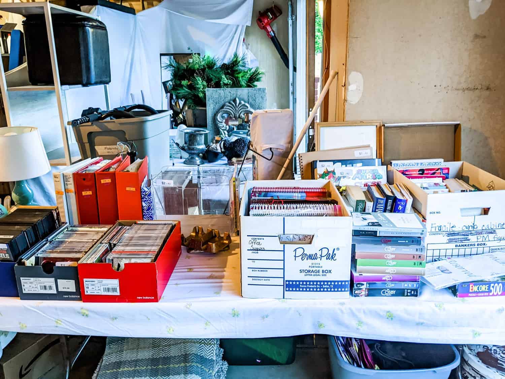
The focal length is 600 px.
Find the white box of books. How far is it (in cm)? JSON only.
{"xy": [295, 249], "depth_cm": 155.2}
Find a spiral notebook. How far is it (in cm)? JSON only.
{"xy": [292, 202], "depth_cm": 172.9}
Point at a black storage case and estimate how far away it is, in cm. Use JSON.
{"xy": [69, 50], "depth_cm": 292.3}
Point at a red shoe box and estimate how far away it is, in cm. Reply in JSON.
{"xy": [131, 275], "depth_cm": 157.6}
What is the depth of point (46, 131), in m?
3.247
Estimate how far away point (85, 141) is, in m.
3.086
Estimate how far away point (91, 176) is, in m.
1.874
